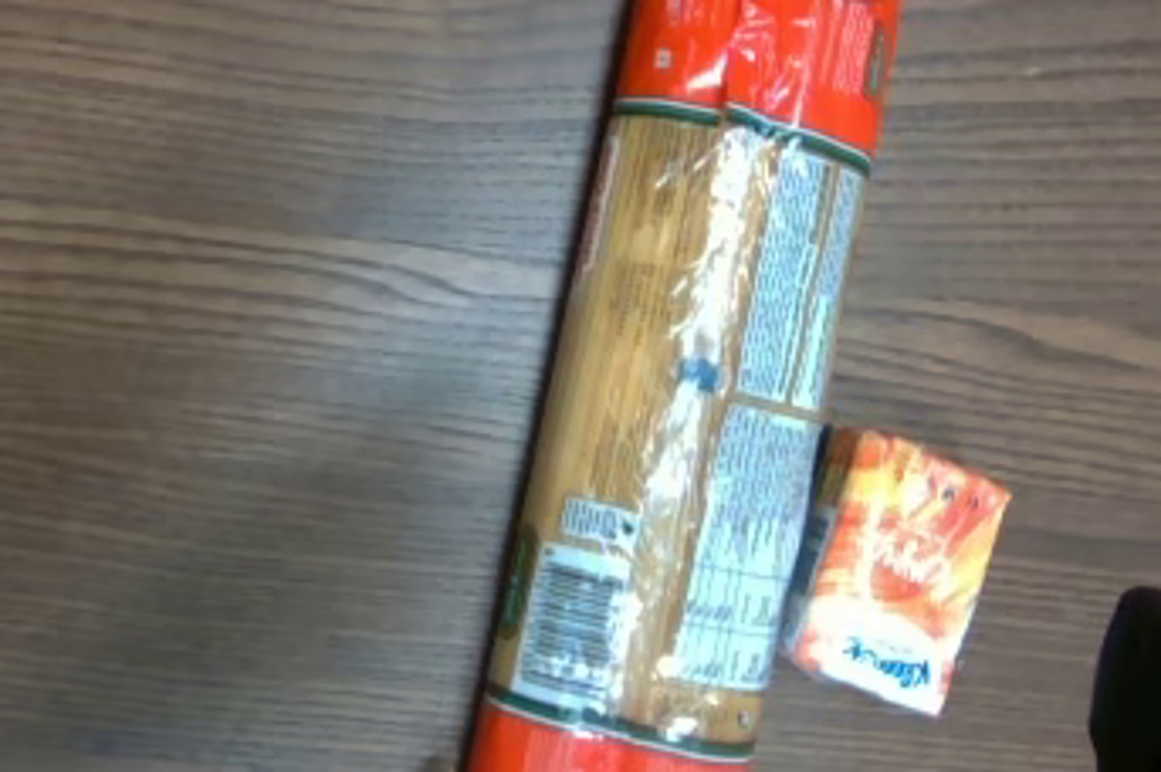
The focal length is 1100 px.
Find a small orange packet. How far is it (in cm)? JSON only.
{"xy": [908, 512], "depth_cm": 33.3}
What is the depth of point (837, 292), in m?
0.34
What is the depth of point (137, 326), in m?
0.34
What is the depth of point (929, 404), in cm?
36.6
